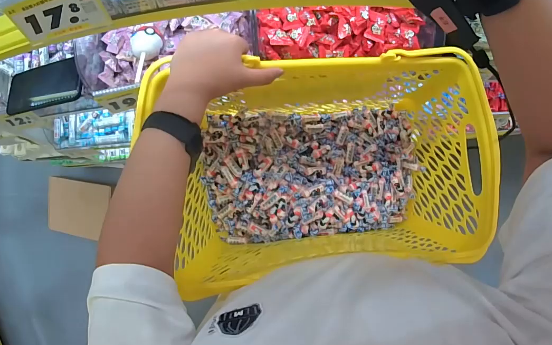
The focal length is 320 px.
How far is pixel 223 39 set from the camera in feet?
1.16

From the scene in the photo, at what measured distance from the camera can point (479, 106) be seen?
0.40 m

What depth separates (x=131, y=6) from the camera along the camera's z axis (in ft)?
0.84

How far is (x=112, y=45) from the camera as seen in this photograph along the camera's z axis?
0.41m

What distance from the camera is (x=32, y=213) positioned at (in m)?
1.20

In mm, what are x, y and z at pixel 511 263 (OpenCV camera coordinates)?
(189, 80, 204)

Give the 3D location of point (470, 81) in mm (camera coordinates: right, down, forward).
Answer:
(285, -127, 398)

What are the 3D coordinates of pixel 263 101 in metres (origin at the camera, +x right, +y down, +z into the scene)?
(-0.019, -0.109, 0.493)

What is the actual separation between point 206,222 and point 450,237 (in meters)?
0.42

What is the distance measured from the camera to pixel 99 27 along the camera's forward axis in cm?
24.4

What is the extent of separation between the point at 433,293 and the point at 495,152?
281 millimetres

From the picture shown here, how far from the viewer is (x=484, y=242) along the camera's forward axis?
0.39m

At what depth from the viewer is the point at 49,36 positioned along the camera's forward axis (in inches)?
9.28

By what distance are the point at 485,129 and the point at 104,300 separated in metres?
0.51

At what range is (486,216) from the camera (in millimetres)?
402
